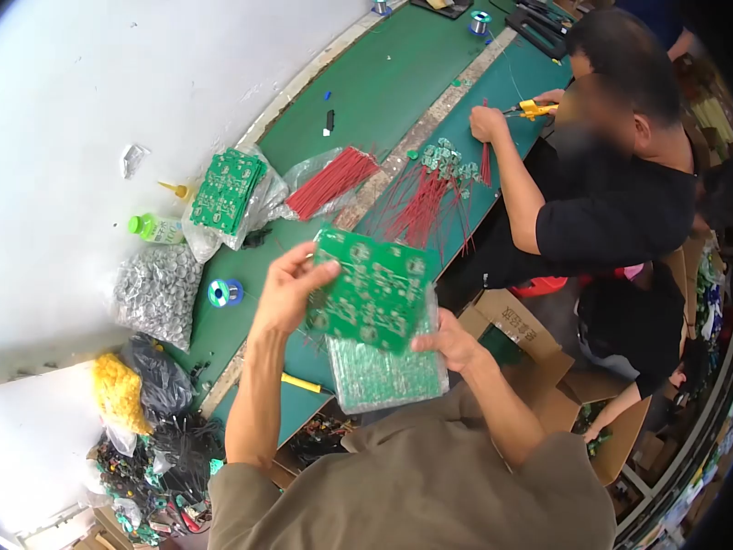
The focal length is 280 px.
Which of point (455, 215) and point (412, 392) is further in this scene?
point (455, 215)

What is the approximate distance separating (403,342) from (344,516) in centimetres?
23.5

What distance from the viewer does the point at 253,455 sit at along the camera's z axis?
0.979ft

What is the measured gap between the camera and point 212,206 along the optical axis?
527 millimetres

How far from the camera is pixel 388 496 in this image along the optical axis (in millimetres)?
225

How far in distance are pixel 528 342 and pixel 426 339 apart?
0.985m

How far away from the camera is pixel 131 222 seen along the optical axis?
0.455m

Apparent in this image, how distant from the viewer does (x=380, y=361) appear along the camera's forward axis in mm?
384

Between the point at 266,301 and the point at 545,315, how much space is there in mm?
1418

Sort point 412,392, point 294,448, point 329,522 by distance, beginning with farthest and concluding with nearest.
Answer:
point 294,448, point 412,392, point 329,522

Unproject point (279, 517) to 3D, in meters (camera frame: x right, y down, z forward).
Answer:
(-0.083, 0.251, 0.199)

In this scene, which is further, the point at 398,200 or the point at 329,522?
the point at 398,200

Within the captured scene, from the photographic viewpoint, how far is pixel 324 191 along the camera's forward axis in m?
0.585

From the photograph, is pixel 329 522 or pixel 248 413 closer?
pixel 329 522

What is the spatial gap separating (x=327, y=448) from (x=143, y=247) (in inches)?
43.22

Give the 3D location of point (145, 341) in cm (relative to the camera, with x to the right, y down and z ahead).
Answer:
(-65.9, 20.0, 63.4)

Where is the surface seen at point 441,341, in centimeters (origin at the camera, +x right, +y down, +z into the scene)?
(10.0, 8.6, 35.3)

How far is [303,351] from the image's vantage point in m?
0.612

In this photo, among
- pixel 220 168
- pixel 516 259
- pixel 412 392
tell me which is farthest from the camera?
pixel 516 259

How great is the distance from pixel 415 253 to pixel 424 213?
0.272 m

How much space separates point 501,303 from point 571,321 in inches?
21.34

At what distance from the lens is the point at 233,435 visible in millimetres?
307

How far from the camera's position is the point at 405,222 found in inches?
22.69
